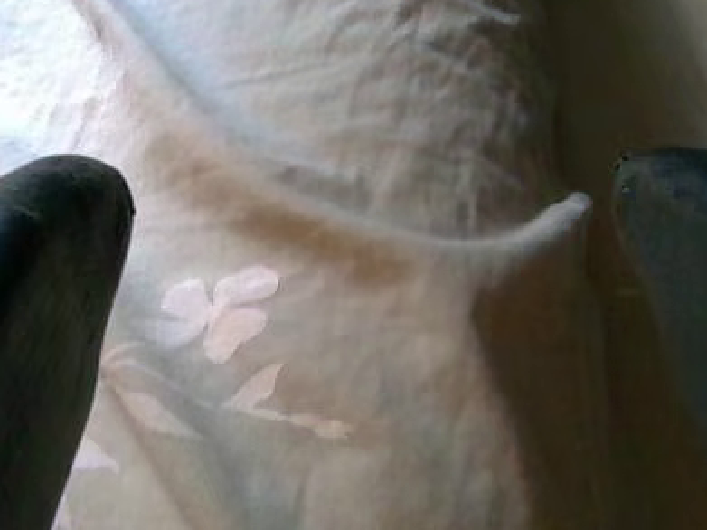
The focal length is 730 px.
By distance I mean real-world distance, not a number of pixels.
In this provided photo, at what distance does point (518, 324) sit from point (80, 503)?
0.121m

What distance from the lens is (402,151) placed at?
234 millimetres

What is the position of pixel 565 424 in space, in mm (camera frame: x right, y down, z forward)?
(55, 41, 188)

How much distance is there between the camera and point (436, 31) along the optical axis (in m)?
0.271

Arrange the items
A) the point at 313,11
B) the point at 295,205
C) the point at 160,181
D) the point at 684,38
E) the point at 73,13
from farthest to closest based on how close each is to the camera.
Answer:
the point at 684,38, the point at 73,13, the point at 313,11, the point at 160,181, the point at 295,205

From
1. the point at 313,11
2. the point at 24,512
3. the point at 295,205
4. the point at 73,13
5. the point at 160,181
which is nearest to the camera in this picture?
the point at 24,512

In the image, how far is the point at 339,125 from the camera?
0.245 metres

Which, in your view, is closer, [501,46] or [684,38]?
[501,46]

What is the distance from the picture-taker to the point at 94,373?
91 mm

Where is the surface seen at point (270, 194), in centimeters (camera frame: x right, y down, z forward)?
(-2.5, -2.2, 22.4)

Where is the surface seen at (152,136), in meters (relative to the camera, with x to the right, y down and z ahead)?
(-0.073, -0.047, 0.267)

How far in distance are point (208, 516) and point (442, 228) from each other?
3.93 inches

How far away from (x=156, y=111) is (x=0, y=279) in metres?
0.223

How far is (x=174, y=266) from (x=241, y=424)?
0.064 metres

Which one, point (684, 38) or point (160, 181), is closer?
point (160, 181)

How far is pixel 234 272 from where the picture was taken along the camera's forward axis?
0.710 feet

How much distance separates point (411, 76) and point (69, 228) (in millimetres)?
195

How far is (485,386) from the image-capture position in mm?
176

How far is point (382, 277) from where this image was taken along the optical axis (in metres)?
0.197

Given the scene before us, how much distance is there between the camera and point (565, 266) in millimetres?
217

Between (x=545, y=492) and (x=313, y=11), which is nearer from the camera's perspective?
(x=545, y=492)

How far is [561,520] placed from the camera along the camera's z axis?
16.8 centimetres

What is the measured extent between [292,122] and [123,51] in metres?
0.108
